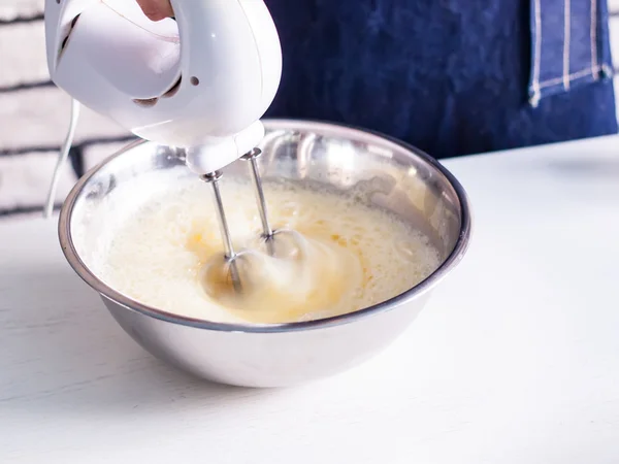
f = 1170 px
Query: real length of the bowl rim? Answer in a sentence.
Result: The longest side of the bowl rim is approximately 0.238 metres.
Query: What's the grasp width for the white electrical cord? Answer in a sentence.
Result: Side to side, the width of the white electrical cord is about 0.006 metres.
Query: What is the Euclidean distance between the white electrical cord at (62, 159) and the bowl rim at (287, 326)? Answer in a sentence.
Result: The vector from the white electrical cord at (62, 159) to the bowl rim at (287, 326) has a length of 0.267 metres.
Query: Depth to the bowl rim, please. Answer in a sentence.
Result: The distance from the camera to the bowl rim is 0.652 metres.
